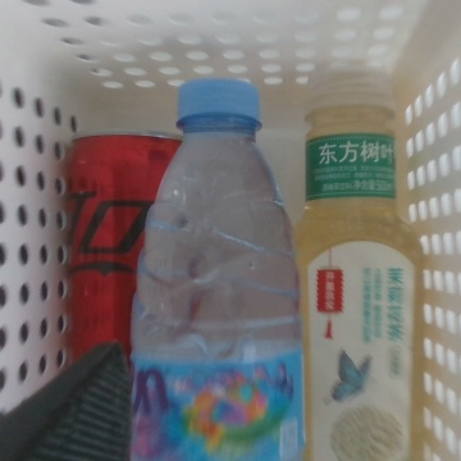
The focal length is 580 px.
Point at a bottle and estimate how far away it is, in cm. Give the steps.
Position in the image: (217, 315)
Edges: (138, 270), (296, 270)
Size in pixels = 296 − 138 = 158 px
True size ≈ 6.0 cm
Distance from the camera = focal length × true size / size in pixels = 580 × 6.0 / 158 = 22.0 cm
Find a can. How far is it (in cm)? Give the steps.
Position in the image: (119, 160)
Edges: (74, 357), (128, 132)
Size in pixels = √((128 − 74)² + (357 − 132)²) = 231 px
True size ≈ 10.6 cm
Distance from the camera = focal length × true size / size in pixels = 580 × 10.6 / 231 = 26.6 cm
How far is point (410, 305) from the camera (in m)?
0.240
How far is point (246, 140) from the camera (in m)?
0.226
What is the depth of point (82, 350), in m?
0.264
